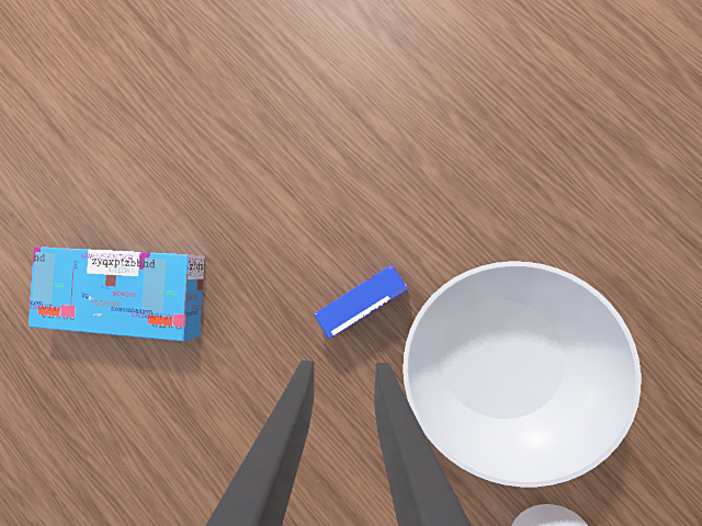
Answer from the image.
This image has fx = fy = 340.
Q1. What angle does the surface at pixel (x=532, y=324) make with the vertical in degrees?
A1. 90

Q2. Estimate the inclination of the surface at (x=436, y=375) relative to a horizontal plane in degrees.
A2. 35

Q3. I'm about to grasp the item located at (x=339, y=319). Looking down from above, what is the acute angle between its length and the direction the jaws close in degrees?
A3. 34

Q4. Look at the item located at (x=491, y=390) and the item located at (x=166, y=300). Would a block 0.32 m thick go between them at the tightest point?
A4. No

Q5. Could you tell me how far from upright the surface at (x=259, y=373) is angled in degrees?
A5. 90

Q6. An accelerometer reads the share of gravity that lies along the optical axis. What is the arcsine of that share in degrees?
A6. 81

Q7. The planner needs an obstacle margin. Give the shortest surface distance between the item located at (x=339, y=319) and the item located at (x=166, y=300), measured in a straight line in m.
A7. 0.09

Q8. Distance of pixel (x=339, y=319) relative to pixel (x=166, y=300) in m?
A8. 0.12

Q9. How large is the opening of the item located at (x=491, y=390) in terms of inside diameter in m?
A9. 0.12

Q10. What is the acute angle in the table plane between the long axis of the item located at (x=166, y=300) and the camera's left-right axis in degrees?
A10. 3

